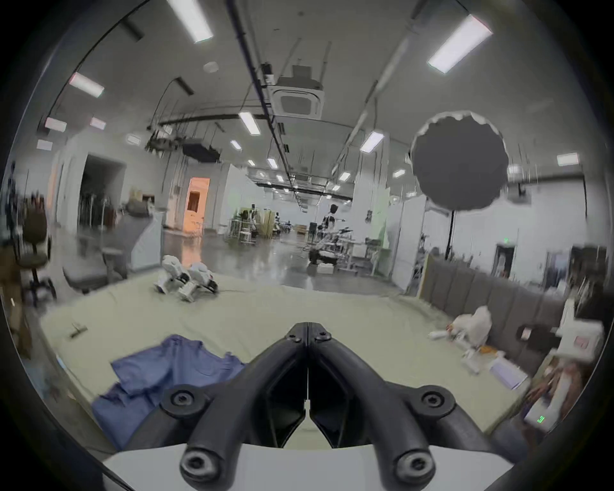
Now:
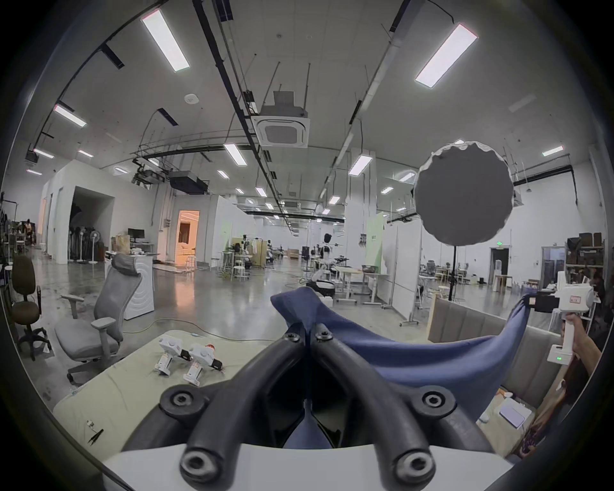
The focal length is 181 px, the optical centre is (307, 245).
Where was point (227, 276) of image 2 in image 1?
[233, 243]
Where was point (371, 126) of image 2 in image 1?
[386, 106]
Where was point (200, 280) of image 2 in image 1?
[206, 246]
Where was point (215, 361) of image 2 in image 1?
[211, 281]
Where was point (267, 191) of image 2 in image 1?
[278, 164]
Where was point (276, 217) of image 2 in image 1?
[286, 191]
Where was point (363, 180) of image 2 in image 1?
[374, 159]
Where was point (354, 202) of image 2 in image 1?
[364, 180]
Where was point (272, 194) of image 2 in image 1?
[284, 167]
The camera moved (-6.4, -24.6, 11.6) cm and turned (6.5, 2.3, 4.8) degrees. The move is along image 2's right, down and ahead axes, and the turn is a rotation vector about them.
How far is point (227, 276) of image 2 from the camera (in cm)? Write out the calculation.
Same point in image 1: (233, 243)
Lens distortion: too large to triangulate
Depth by eye: about 534.5 cm
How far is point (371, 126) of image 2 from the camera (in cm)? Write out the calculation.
Same point in image 1: (386, 106)
Lens distortion: too large to triangulate
Depth by eye: about 439.1 cm
